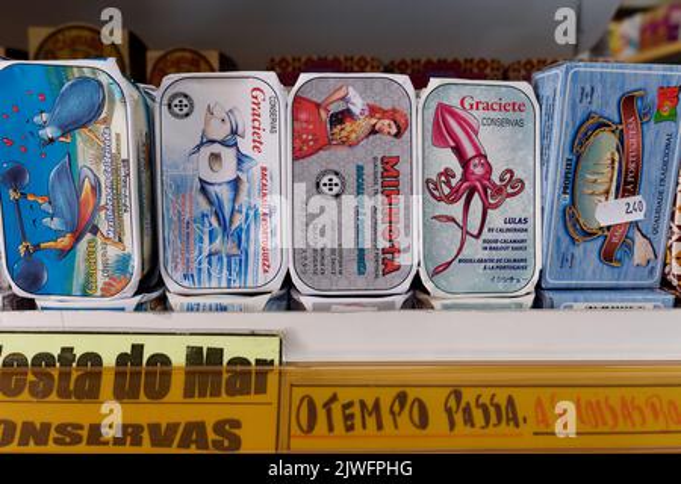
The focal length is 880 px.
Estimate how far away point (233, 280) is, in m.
0.418
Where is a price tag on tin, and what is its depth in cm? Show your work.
Position in the image: (621, 210)
Endpoints: (597, 215), (645, 206)
Apparent size = sqrt((645 - 597)^2 + (215 - 206)^2) = 49 px
Actual size ≈ 2.4 cm
Depth = focal length * actual size / apparent size = 880 * 2.4 / 49 = 43.1 cm
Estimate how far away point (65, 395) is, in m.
0.380
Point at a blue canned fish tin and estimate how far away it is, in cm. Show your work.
Position in the image: (221, 182)
Endpoints: (220, 73), (223, 292)
Apparent size = sqrt((223 - 220)^2 + (292 - 73)^2) = 219 px
Actual size ≈ 10.4 cm
Depth = focal length * actual size / apparent size = 880 * 10.4 / 219 = 41.8 cm
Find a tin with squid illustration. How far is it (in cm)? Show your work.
Position in the image: (478, 188)
Endpoints: (477, 82), (481, 295)
Apparent size = sqrt((481 - 477)^2 + (295 - 82)^2) = 213 px
Actual size ≈ 10.3 cm
Depth = focal length * actual size / apparent size = 880 * 10.3 / 213 = 42.6 cm
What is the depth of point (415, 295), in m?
0.433
